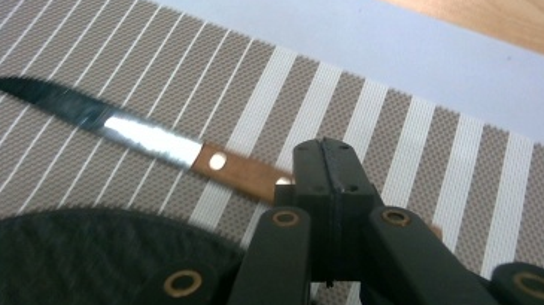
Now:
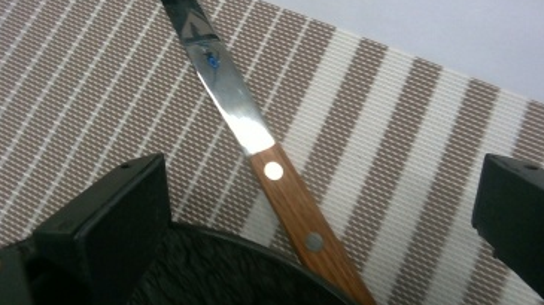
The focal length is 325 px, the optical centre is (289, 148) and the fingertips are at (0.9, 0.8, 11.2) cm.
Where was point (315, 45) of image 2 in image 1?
[257, 60]
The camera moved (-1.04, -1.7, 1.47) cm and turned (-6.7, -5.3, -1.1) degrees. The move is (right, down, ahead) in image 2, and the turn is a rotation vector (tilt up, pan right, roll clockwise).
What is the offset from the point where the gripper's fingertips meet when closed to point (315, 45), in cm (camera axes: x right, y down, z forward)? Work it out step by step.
In image 1: (257, 60)
Lens distortion: small
Without the rotation = (257, 60) rotated by (6.7, 5.3, 1.1) degrees = (289, 18)
Shift in y = 18 − 45 = -27 px
Pixels from centre = 18 − 148 = -130 px
Depth = (focal length × move down − pixels from centre × move ahead) ÷ shift = (325 × (-1.7) − (-130) × 1.47) ÷ (-27) = (-552.5 − (-191.1)) ÷ (-27) = -361.4 ÷ (-27) = 13.4 cm
Right of the camera = (x − centre x) × depth ÷ focal length = (315 − 289) × 13.4 ÷ 325 = 1.1 cm
Down from the camera = (y − centre y) × depth ÷ focal length = (45 − 148) × 13.4 ÷ 325 = -4.2 cm
Offset = (right, down, depth) − fingertips = (1.1, -4.2, 13.4) − (0.9, 0.8, 11.2) = (0.2, -5.0, 2.2) cm
If I closed now, would that point be between the fingertips? no
